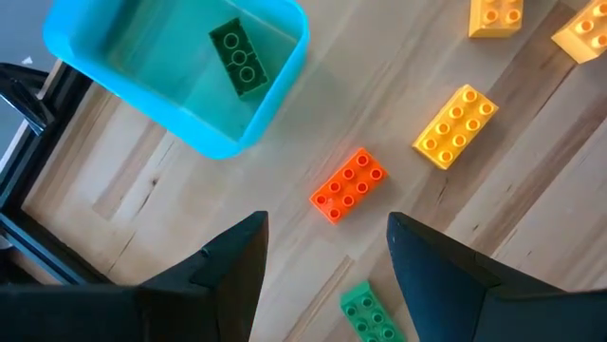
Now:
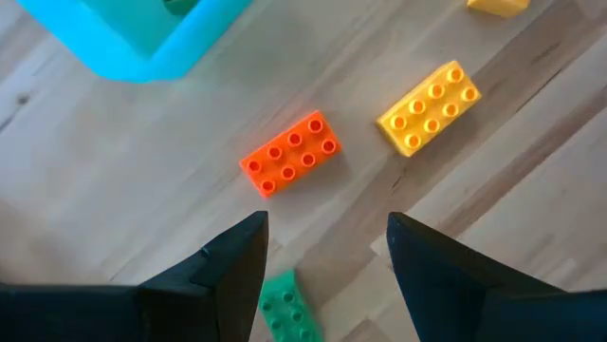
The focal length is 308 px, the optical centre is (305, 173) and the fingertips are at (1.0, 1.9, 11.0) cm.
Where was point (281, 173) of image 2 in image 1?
[343, 201]
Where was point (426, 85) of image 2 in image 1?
[446, 110]
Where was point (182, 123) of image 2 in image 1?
[261, 178]
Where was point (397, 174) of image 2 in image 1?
[441, 185]
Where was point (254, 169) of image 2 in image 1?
[321, 202]
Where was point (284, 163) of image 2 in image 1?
[343, 194]
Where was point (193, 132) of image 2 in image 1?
[271, 182]
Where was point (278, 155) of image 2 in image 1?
[337, 188]
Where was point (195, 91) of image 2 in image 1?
[267, 152]
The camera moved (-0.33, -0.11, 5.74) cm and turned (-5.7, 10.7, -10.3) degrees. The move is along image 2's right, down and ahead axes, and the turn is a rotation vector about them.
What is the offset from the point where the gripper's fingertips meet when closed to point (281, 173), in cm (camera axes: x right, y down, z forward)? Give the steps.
Same point in image 1: (343, 201)
Lens distortion: small
Without the rotation = (343, 201) rotated by (5.7, -10.7, 10.3) degrees = (283, 171)
Shift in x = 283 - 281 = 2 px, too small to triangulate
Estimated depth: about 20.5 cm
Right of the camera = (x - centre x) * depth / focal length = (281 - 305) * 20.5 / 308 = -1.6 cm
Down from the camera = (y - centre y) * depth / focal length = (173 - 173) * 20.5 / 308 = 0.0 cm
From the fingertips = (right, down, depth) - fingertips = (-1.6, 0.0, 20.5) - (1.0, 1.9, 11.0) = (-2.6, -1.9, 9.5) cm
Is that point where the fingertips would close? no
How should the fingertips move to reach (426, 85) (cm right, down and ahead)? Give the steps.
Same point in image 1: (446, 110)
Lens distortion: small
Without the rotation = (446, 110) rotated by (5.7, -10.7, 10.3) degrees = (395, 103)
Shift in x = 395 - 426 = -31 px
Pixels from centre = 395 - 305 = 90 px
Depth = (focal length * move right - pixels from centre * move ahead) / shift = (308 * (-0.33) - 90 * 5.74) / (-31) = (-101.64 - 516.6) / (-31) = -618.24 / (-31) = 19.9 cm
Right of the camera = (x - centre x) * depth / focal length = (426 - 305) * 19.9 / 308 = 7.8 cm
Down from the camera = (y - centre y) * depth / focal length = (85 - 173) * 19.9 / 308 = -5.7 cm
From the fingertips = (right, down, depth) - fingertips = (7.8, -5.7, 19.9) - (1.0, 1.9, 11.0) = (6.8, -7.6, 8.9) cm
Is that point where the fingertips would close? no
